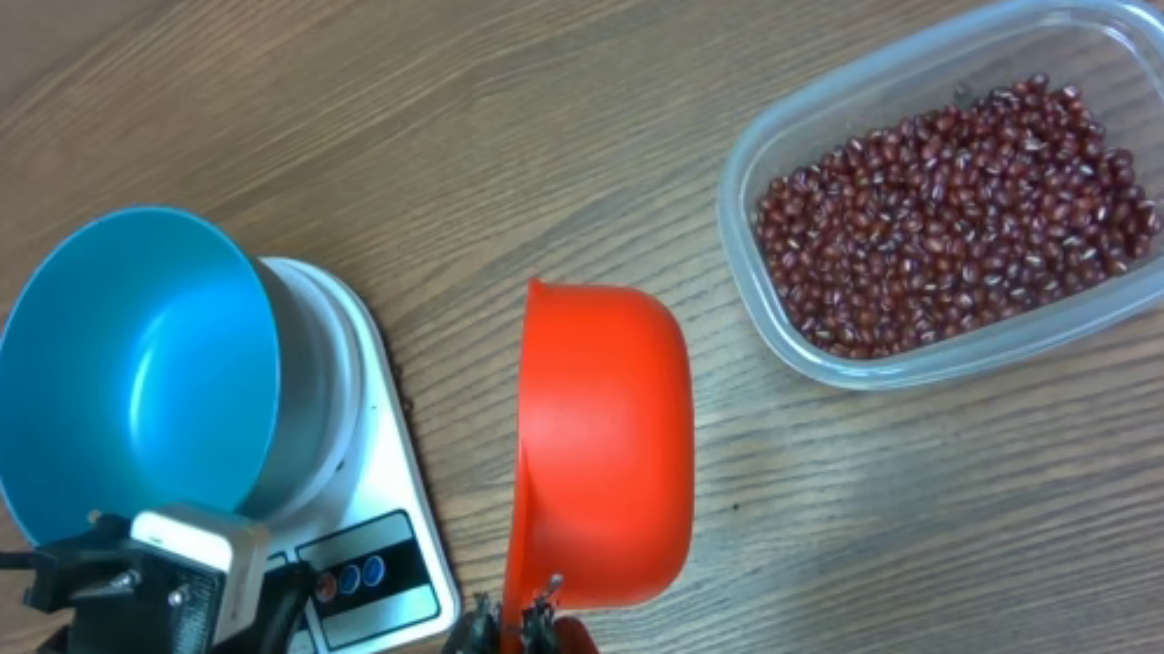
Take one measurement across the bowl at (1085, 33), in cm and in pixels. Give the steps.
Physical span: about 12.2 cm
Opposite edges: (913, 35), (1047, 348)
Apparent span = sqrt((1047 - 913)^2 + (348 - 35)^2) = 340 px
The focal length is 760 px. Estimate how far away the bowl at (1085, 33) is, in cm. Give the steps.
Depth = focal length * physical span / apparent span = 760 * 12.2 / 340 = 27.3 cm
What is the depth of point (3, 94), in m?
0.54
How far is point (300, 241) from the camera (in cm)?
43.9
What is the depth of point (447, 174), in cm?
41.4
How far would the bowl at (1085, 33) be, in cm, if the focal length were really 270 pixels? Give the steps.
Depth = focal length * physical span / apparent span = 270 * 12.2 / 340 = 9.7 cm
